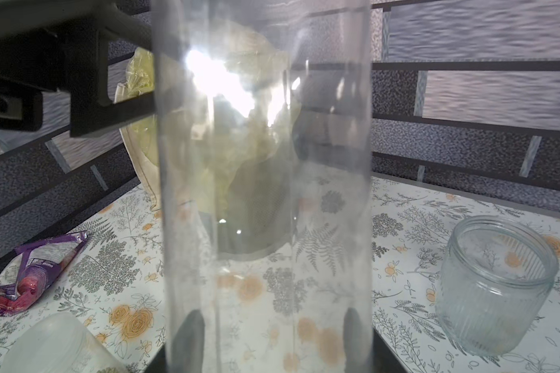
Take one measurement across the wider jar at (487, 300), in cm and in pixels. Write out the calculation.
Actual span ≈ 14.1 cm
Opposite edges: (471, 352), (514, 221)
Apparent span = √((514 - 471)² + (352 - 221)²) = 138 px
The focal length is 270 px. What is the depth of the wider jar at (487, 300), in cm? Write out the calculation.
Distance = focal length × actual span / apparent span = 270 × 14.1 / 138 = 27.6 cm
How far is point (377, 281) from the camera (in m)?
0.391
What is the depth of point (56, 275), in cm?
49.7
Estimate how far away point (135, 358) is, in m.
0.366
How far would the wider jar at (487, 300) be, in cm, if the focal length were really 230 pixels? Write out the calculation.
Distance = focal length × actual span / apparent span = 230 × 14.1 / 138 = 23.5 cm
